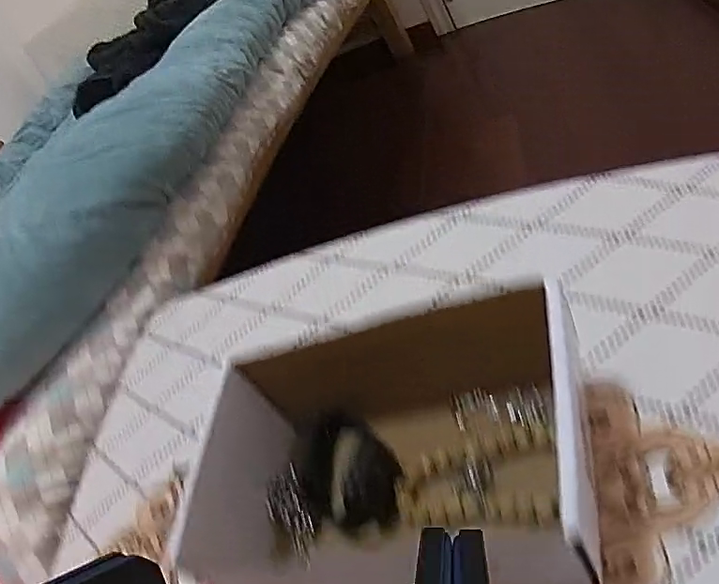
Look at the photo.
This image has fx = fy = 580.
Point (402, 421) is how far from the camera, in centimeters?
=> 30.9 cm
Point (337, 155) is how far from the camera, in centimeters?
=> 168.9 cm
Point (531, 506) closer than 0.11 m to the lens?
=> no
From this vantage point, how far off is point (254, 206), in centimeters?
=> 170.8 cm
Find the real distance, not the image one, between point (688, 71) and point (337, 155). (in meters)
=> 1.004 m
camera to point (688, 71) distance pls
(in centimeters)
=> 124.7 cm
